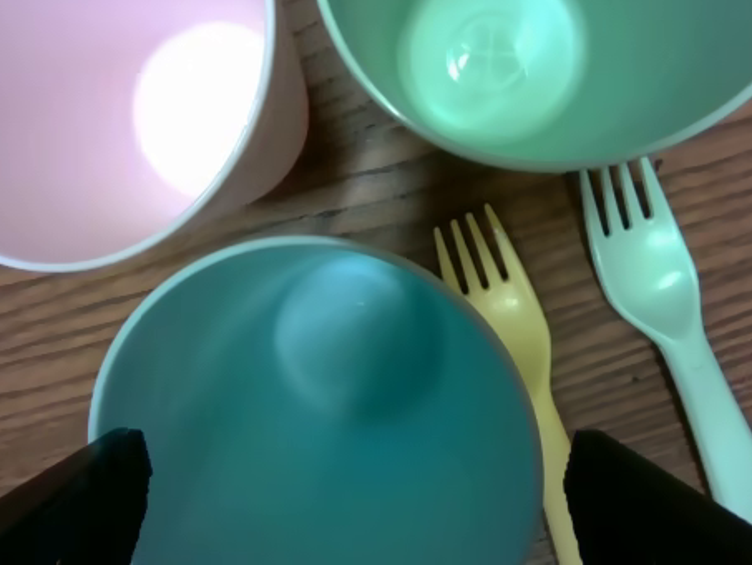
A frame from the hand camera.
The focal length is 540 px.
To check whether a tray fits between them, you run a ruler from the blue cup at pixel (319, 407) toward the green cup at pixel (571, 50). Which way in the picture does it point, left or right? Answer: right
In the picture, if the blue cup at pixel (319, 407) slid a little to the left, would the sideways gap between the blue cup at pixel (319, 407) and the green cup at pixel (571, 50) widen? Answer: yes
For someone standing across from the camera and looking straight back at it, is the pink cup at pixel (47, 102) to the right or left of the green fork at pixel (661, 326)? Answer: right
Pulling a string tight with the pink cup at pixel (47, 102) as the anchor and the yellow fork at pixel (517, 313) as the far end, which way does it stretch in the image, right or left? Answer: right
When the green fork at pixel (661, 326) is pulled away from the yellow fork at pixel (517, 313), which side of the green fork at pixel (661, 326) goes first, right or left? Answer: right
